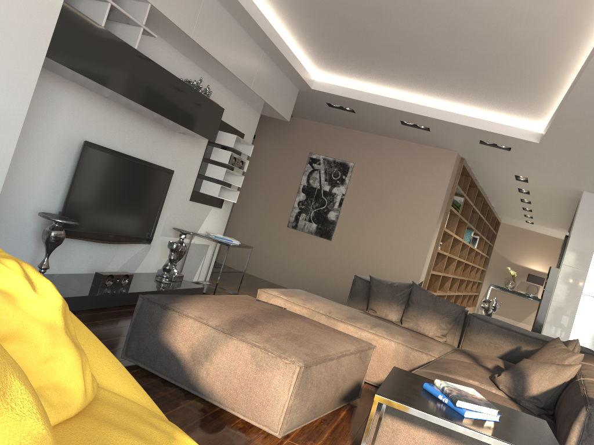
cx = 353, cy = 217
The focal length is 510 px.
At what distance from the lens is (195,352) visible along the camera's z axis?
2538mm

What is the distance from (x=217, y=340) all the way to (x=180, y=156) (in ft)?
9.14

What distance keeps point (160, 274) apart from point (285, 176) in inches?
134

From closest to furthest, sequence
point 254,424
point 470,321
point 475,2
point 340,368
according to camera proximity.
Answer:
point 254,424 → point 340,368 → point 475,2 → point 470,321

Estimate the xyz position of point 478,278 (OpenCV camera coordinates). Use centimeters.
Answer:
(299, 147, 1221)

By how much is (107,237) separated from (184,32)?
1684mm

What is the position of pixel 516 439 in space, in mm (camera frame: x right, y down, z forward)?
(501, 683, 1568)

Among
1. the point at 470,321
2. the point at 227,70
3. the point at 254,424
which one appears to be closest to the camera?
the point at 254,424

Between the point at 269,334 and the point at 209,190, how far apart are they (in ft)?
9.95

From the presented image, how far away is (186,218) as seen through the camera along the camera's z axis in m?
5.25

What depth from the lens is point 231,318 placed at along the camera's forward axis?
8.79ft

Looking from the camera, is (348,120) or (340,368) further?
(348,120)

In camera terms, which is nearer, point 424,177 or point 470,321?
point 470,321

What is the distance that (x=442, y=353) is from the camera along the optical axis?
371cm

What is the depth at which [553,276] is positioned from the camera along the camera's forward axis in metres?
4.56

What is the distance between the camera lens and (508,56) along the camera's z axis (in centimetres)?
393

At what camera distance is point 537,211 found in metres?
9.82

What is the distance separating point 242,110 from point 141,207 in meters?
1.90

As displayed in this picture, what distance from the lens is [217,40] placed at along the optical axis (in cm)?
422

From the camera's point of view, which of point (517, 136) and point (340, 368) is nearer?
point (340, 368)

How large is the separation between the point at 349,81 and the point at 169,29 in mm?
2404

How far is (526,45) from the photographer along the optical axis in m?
3.67

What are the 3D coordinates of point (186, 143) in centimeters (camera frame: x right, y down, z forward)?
(-159, -71, 487)
